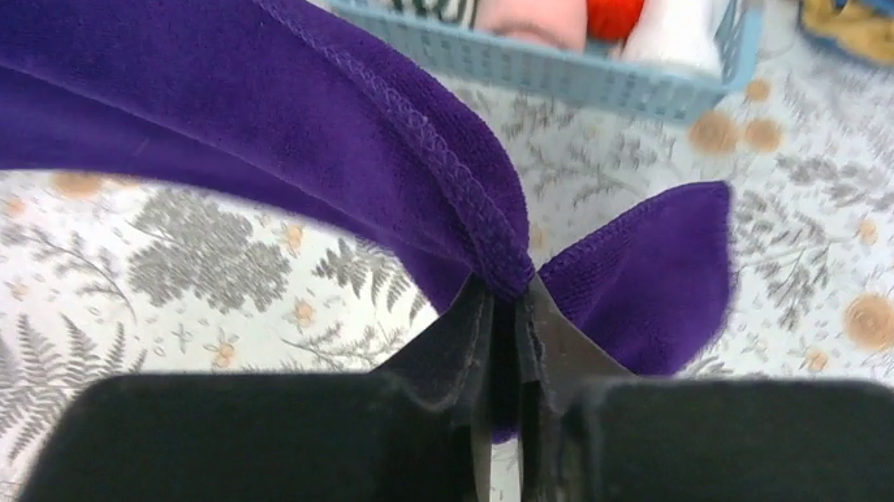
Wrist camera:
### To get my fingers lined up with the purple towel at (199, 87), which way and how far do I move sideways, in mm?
Left by 79 mm.

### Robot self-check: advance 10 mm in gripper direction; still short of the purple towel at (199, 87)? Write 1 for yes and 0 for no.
1

